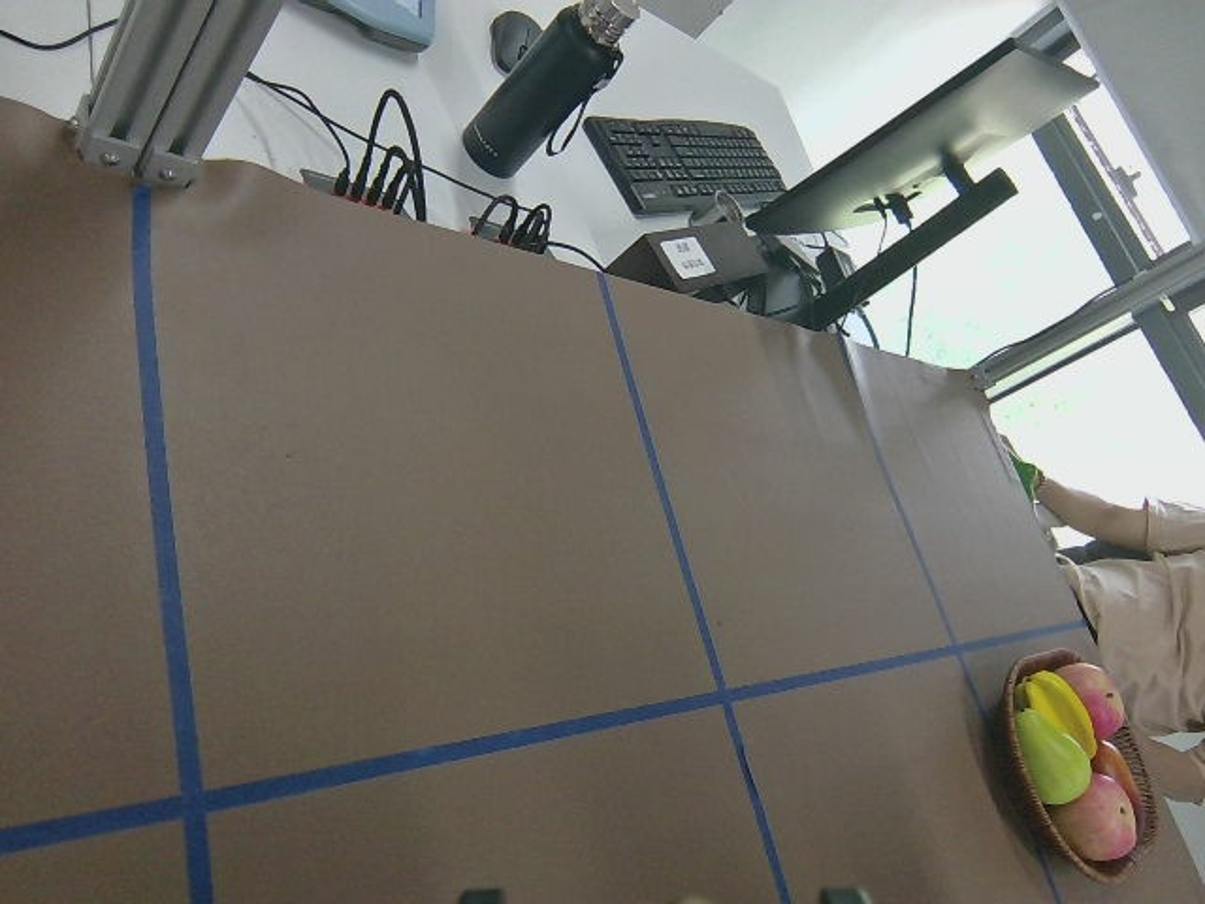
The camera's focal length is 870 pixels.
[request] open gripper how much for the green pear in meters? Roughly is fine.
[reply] 0.05 meters
